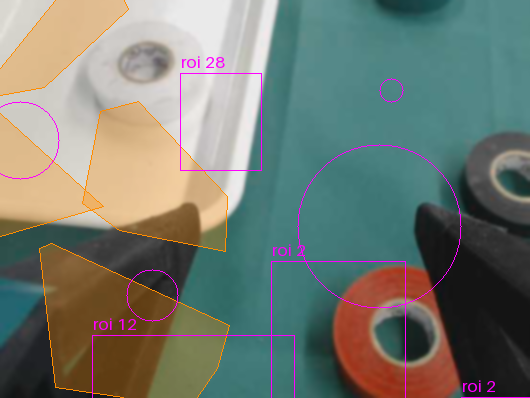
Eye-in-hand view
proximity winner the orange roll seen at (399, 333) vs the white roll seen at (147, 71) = the orange roll
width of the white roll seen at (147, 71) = 7.4 centimetres
